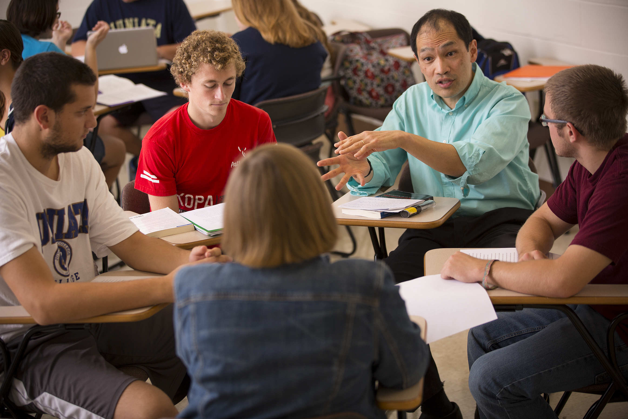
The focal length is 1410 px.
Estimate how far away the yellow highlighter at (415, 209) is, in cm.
399.8
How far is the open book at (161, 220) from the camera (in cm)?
397.4
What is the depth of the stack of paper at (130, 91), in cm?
514.2
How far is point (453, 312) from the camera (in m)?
3.623
